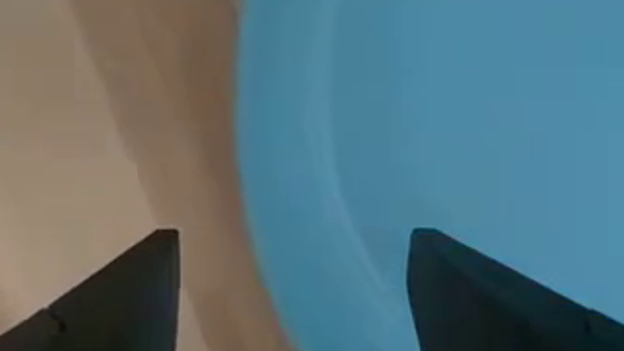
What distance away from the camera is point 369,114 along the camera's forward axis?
16.6cm

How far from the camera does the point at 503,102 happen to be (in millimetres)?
181

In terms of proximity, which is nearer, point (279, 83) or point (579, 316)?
point (579, 316)

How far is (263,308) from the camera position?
193 mm

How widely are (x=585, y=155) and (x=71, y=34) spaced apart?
0.146 meters

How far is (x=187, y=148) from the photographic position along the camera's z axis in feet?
0.558

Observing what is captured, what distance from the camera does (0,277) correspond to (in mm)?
171

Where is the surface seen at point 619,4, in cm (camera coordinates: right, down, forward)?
(8.1, -4.6, 17.9)

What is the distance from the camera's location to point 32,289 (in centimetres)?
17.4

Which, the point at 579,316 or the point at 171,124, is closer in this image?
the point at 579,316

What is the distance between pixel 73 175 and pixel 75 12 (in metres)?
0.044

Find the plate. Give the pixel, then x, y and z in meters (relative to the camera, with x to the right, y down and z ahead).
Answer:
[546,81], at (0.063, -0.026, 0.182)

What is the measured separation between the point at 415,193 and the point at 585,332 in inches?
4.20

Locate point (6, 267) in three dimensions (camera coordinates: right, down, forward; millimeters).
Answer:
(-85, 26, 170)

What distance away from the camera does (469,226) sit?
18.8 centimetres

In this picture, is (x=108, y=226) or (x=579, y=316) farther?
(x=108, y=226)

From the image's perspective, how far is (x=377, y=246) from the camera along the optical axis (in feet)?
0.586

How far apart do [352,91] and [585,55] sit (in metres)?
0.068
